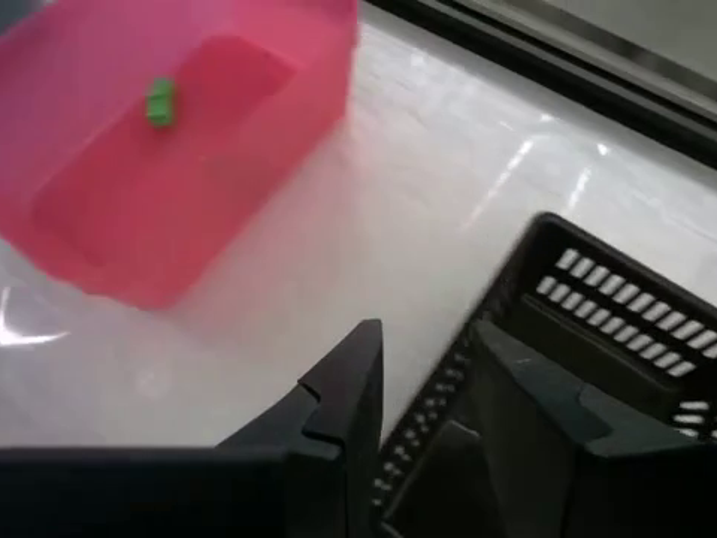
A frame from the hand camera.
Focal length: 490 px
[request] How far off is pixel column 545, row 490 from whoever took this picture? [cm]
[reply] The distance from the camera to pixel column 545, row 490 is 6.7 cm.
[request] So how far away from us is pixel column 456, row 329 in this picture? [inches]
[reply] Relative to the camera, pixel column 456, row 329 sits at a depth of 9.3 in.
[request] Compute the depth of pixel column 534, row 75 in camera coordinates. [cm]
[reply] Along the camera's viewing axis, pixel column 534, row 75 is 29.1 cm out.
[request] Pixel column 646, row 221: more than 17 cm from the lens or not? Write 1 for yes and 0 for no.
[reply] 1
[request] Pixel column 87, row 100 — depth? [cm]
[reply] The depth of pixel column 87, row 100 is 27.4 cm.
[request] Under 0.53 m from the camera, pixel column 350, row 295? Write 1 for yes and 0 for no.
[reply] 1
